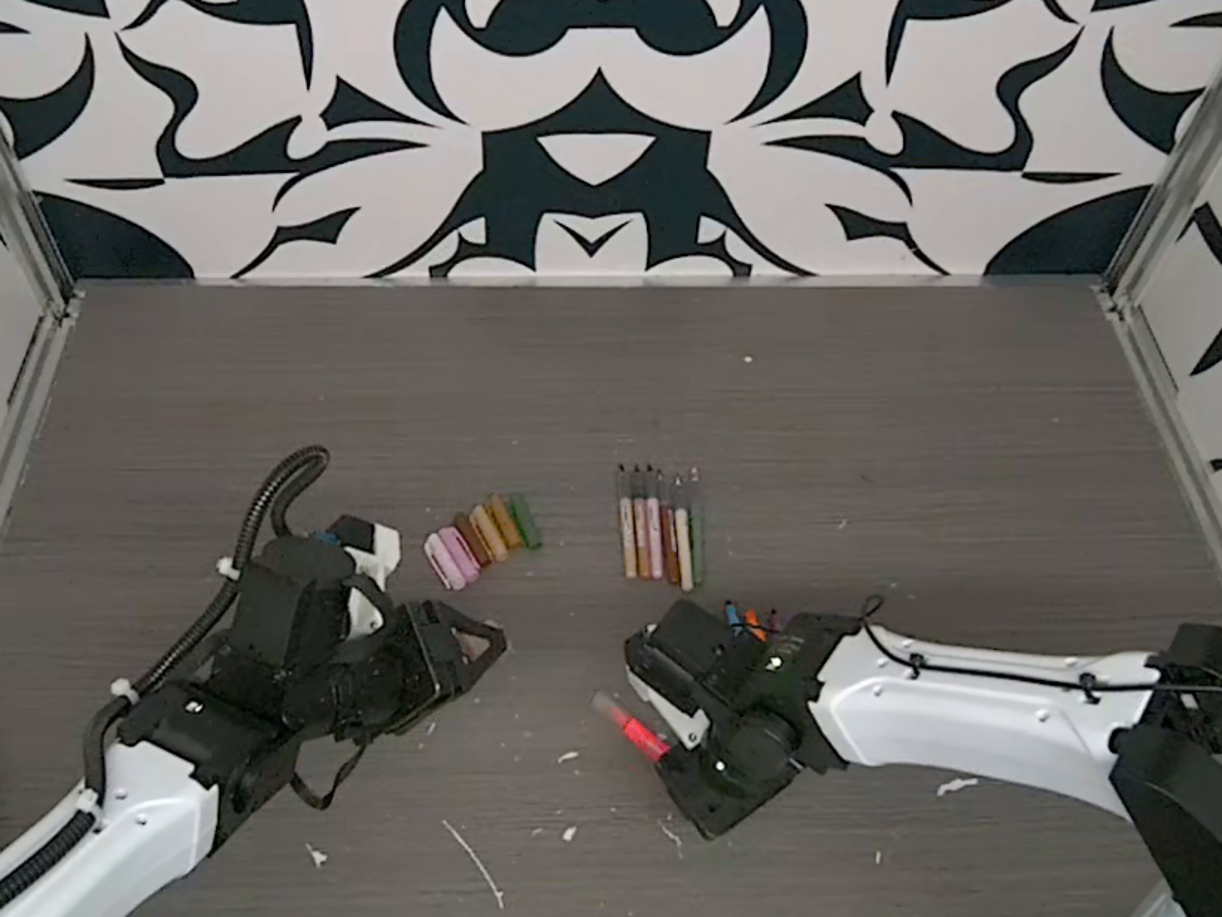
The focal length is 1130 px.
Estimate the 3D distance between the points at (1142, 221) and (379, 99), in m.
0.81
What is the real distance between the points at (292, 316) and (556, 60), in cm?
40.4
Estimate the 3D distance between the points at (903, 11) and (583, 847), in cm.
77.8
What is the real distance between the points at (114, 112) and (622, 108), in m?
0.50
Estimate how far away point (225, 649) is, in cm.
65.0
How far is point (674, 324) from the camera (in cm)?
125.5
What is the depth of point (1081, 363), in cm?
119.6
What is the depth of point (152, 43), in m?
1.05
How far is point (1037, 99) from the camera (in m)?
1.10
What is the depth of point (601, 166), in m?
1.18
